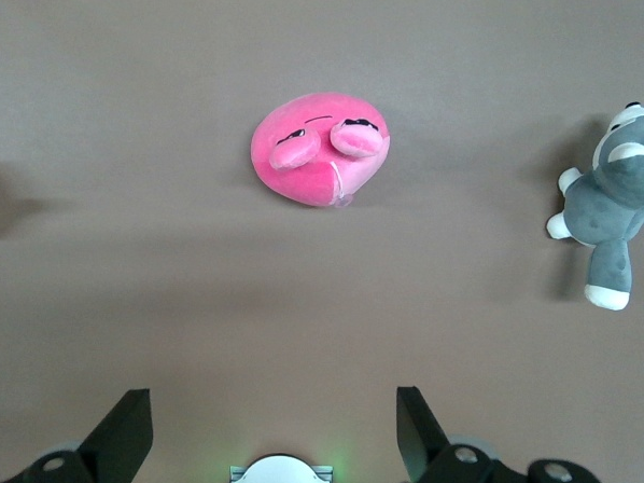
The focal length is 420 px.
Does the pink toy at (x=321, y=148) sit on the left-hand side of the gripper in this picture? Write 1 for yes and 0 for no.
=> 0
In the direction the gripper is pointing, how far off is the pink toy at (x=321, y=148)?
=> 33.2 centimeters
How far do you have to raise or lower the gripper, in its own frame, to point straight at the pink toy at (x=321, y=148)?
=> 13.0 centimeters up
